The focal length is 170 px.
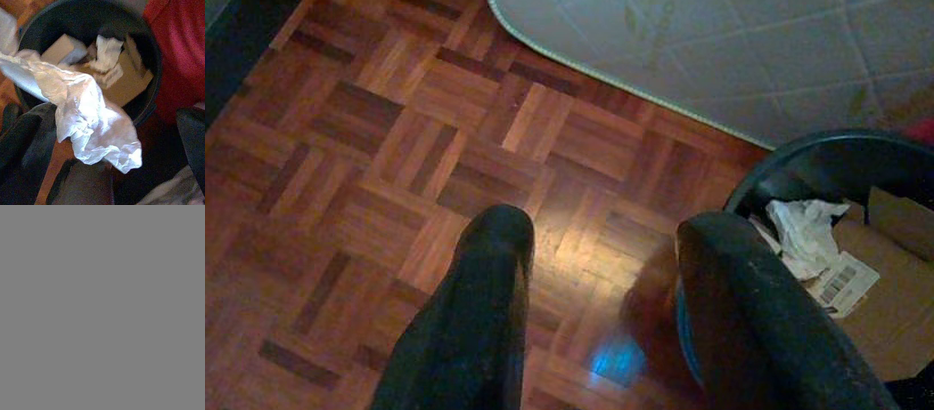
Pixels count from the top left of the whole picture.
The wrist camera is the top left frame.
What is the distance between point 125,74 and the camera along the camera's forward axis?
1.403ft

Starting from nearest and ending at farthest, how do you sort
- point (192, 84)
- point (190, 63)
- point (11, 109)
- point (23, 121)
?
1. point (23, 121)
2. point (190, 63)
3. point (192, 84)
4. point (11, 109)

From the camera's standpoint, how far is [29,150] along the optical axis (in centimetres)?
6.5

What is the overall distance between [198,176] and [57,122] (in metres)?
0.07

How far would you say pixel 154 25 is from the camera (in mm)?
307

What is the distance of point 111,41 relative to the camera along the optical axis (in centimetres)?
45.9

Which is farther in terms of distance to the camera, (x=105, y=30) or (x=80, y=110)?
(x=105, y=30)

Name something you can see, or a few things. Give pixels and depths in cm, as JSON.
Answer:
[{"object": "crumpled white paper", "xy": [88, 115], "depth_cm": 9.1}]

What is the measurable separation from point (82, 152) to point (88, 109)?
0.083 ft

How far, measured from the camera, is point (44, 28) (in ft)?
1.19

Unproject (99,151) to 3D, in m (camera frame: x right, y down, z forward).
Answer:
(-0.002, 0.028, 0.099)

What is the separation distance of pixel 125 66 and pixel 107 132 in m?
0.35

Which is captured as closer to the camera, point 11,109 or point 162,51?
point 162,51

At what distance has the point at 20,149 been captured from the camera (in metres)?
0.06

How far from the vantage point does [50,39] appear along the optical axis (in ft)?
1.33

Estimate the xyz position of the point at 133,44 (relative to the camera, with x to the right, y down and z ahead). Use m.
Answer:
(0.068, -0.127, 0.374)

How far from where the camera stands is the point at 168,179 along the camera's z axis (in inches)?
16.29

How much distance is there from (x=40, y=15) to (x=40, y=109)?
311mm
